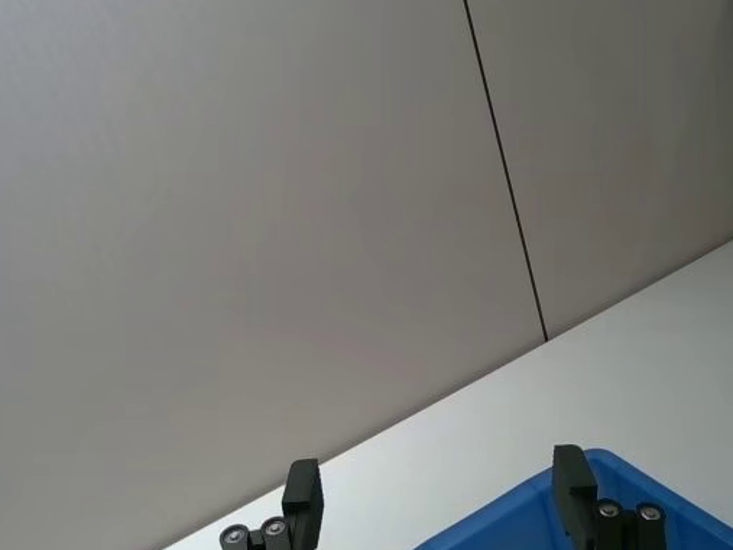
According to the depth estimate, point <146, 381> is 47.8 cm from the camera.
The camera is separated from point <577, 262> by 64.5 cm.
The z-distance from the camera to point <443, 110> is 55.2 cm.
